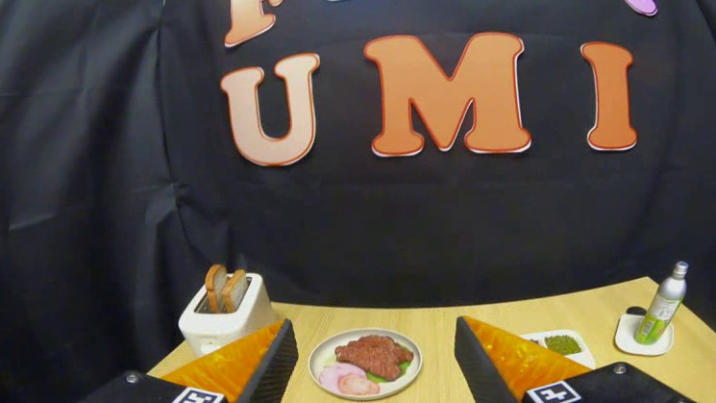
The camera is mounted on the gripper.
<question>Could you estimate how far the surface at <349, 113> is from the camera (centimetres)?</question>
<answer>70.4</answer>
<question>Which one is less deep in the scene, the surface at <404, 108> or the surface at <249, 230>?</question>
<answer>surface at <404, 108></answer>
<question>Is the distance from the camera to the surface at <602, 37> greater than the distance to the surface at <141, 62>? (Y/N)</question>
<answer>N</answer>
<question>Looking at this photo, what's the depth of the surface at <426, 3> (centimetres)?</question>
<answer>58.6</answer>
